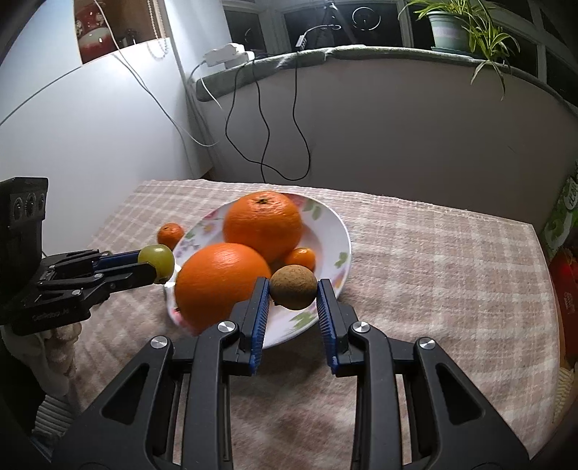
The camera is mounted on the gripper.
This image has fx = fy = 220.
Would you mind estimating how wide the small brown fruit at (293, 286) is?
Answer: 2.5 cm
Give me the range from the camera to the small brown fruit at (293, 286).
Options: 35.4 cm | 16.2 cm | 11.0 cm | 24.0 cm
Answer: 11.0 cm
